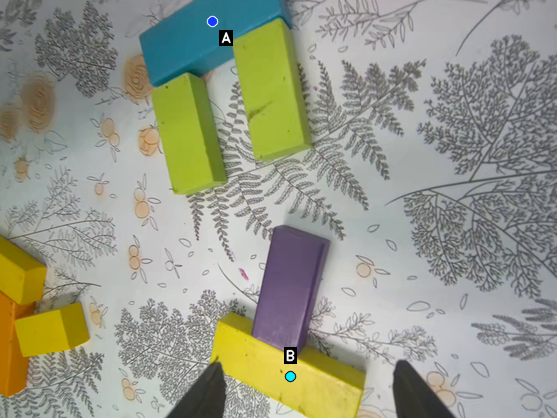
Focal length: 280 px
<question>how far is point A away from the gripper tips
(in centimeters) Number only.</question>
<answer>17</answer>
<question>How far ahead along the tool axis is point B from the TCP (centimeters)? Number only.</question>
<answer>4</answer>
